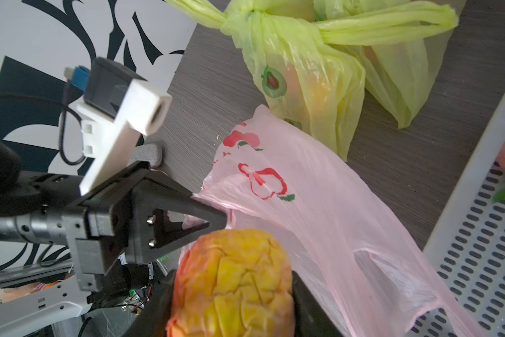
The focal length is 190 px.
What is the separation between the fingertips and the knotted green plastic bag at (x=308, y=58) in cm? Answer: 21.4 cm
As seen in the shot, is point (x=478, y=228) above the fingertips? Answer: yes
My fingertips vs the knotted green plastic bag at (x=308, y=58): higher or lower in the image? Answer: lower
